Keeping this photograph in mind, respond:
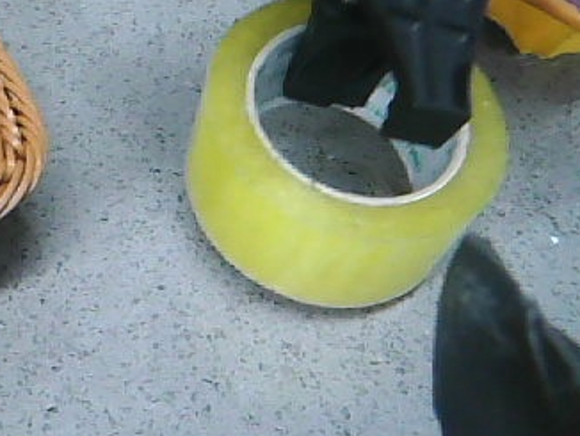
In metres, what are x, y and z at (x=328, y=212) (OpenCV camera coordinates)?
(0.013, -0.002, 0.295)

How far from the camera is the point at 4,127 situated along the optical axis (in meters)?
0.291

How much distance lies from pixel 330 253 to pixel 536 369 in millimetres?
214

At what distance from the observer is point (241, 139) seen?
304 mm

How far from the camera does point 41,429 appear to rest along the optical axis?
300 millimetres

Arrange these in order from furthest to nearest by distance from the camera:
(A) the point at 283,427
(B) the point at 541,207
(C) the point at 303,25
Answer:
(B) the point at 541,207
(C) the point at 303,25
(A) the point at 283,427

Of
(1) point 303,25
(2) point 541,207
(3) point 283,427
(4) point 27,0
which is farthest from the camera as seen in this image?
(4) point 27,0

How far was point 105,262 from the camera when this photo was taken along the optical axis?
342 millimetres

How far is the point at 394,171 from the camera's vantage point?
38.7 cm

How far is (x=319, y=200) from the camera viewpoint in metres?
0.296

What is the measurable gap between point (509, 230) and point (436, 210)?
0.084m

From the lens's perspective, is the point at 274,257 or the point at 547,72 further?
the point at 547,72

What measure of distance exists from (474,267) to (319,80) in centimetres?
23.4

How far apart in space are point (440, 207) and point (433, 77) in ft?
0.194

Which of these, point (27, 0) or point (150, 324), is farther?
point (27, 0)

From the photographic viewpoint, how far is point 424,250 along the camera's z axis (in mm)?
310

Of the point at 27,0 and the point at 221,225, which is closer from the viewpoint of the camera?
the point at 221,225

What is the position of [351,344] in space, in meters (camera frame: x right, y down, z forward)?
(0.022, 0.047, 0.334)

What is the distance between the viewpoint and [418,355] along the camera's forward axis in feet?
1.097

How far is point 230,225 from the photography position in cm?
31.7

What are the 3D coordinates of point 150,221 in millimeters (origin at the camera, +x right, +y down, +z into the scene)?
(-57, 2, 356)

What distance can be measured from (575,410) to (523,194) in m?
0.313

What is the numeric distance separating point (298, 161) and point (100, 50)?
11.5 cm
